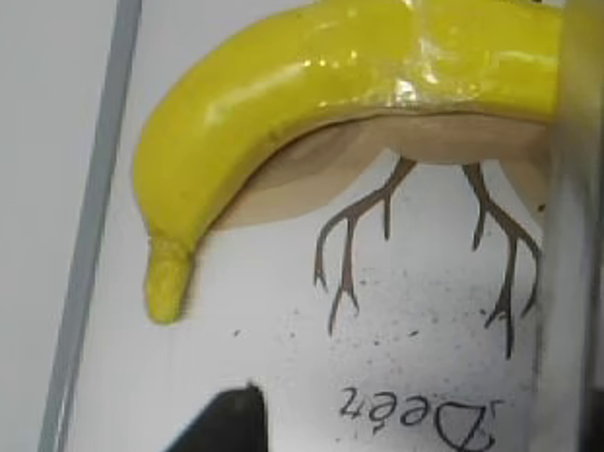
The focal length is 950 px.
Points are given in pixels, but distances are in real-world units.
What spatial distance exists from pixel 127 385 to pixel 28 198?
0.068 meters

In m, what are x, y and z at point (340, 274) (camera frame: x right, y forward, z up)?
(0.012, 0.285, -0.015)

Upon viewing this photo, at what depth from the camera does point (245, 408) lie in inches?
4.43

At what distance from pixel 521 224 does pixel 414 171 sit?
0.036 m

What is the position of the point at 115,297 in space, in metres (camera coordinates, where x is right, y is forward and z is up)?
(-0.056, 0.297, -0.022)

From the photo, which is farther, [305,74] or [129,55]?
[129,55]

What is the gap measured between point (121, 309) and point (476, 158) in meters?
0.117

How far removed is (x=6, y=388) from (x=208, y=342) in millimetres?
66

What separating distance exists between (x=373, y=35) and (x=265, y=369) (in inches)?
4.05

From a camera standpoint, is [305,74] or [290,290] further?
[290,290]

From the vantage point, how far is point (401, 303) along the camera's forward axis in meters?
0.280

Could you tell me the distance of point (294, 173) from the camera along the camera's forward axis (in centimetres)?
29.1

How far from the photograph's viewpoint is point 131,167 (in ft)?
0.993

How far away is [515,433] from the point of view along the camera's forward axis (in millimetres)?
270

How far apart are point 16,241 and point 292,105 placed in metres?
0.105

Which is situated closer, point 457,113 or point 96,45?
point 457,113

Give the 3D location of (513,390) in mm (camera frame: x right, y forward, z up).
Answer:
(61, 271, -48)

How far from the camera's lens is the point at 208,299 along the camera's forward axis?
29.1 cm

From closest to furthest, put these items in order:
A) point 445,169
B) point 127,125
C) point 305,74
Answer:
point 305,74, point 445,169, point 127,125

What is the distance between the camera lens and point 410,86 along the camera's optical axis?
0.852 feet

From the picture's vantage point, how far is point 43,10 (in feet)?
1.045

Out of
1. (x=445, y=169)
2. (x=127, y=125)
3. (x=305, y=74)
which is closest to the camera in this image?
(x=305, y=74)

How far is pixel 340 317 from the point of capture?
0.283 m
